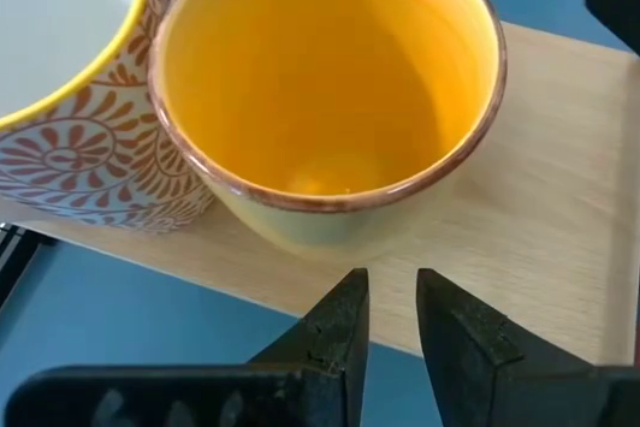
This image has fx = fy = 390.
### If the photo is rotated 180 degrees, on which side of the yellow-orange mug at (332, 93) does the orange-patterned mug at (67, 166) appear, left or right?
right

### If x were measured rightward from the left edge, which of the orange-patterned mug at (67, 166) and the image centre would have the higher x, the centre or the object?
the centre

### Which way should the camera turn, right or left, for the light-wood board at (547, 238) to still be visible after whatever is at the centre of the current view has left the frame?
right

